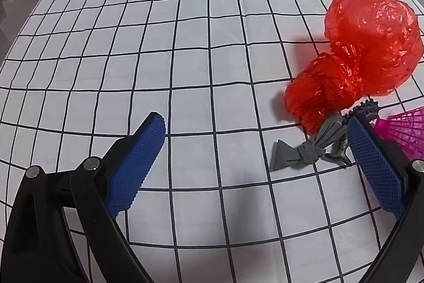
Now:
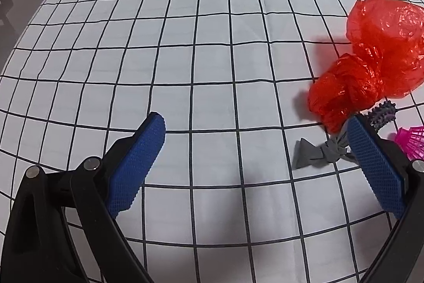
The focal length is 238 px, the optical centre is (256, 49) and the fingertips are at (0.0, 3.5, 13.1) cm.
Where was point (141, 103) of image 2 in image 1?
[123, 109]
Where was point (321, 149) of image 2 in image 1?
[298, 150]
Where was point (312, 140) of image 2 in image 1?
[289, 142]
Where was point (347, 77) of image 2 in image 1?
[323, 77]
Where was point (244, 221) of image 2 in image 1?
[223, 223]
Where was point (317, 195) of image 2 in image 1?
[296, 197]
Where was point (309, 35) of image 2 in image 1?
[288, 36]
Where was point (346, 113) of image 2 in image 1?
[324, 114]
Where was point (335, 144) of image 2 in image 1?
[312, 145]
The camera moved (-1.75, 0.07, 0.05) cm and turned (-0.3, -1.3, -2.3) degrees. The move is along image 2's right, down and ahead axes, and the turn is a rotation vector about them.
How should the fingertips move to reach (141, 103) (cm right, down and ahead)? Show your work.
Same point in image 1: (123, 109)
Lens distortion: too large to triangulate
Estimated depth ≈ 19.3 cm
Right of the camera ≈ -10.4 cm
Down from the camera ≈ 4.8 cm
Offset = (right, down, depth) - fingertips = (-10.4, 4.8, 19.3) - (0.0, 3.5, 13.1) = (-10.4, 1.3, 6.2) cm
Between the fingers? no
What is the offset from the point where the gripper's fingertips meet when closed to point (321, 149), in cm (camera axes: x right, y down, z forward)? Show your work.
Same point in image 1: (298, 150)
Lens distortion: too large to triangulate
Estimated depth ≈ 16.9 cm
Right of the camera ≈ 5.0 cm
Down from the camera ≈ 7.8 cm
Offset = (right, down, depth) - fingertips = (5.0, 7.8, 16.9) - (0.0, 3.5, 13.1) = (5.0, 4.3, 3.8) cm
Between the fingers? no
